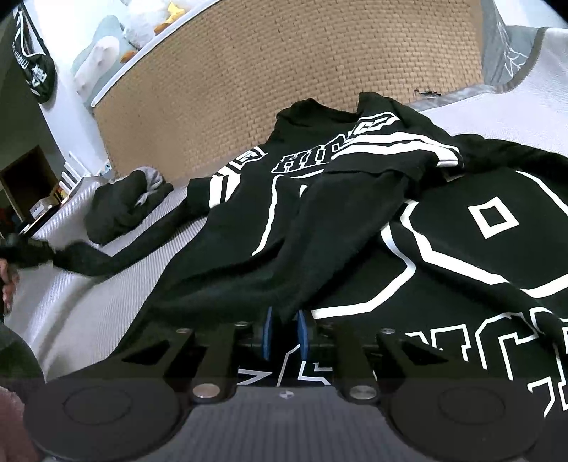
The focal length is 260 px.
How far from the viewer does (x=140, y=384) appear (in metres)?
0.051

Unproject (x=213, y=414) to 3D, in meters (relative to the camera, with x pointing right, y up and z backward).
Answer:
(-0.014, -0.036, -0.046)

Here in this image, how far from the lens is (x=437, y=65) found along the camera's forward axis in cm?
34.8

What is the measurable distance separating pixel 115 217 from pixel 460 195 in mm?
640

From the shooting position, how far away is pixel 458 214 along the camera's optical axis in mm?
163

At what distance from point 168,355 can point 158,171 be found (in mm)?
723

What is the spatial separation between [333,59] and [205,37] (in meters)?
0.296

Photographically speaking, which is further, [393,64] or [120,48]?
[120,48]

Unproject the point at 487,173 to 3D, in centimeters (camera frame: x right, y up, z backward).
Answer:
(17.8, 5.9, -16.9)

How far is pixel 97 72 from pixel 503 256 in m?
1.047

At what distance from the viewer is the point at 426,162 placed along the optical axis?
0.593ft

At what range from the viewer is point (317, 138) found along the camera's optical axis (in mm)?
410

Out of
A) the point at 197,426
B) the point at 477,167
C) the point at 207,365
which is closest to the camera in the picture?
the point at 197,426

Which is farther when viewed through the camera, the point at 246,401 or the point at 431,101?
the point at 431,101

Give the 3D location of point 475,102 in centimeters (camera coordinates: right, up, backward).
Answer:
(33.1, 23.7, -30.7)

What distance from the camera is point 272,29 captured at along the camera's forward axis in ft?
1.355

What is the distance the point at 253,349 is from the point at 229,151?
573 mm

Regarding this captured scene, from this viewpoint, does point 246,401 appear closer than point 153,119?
Yes

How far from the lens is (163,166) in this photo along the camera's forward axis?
0.666m

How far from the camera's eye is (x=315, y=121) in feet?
1.456

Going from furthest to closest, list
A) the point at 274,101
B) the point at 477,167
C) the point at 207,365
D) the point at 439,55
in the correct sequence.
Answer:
the point at 274,101 → the point at 439,55 → the point at 477,167 → the point at 207,365

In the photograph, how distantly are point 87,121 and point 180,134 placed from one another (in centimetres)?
48.6

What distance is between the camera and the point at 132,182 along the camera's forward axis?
0.591 meters
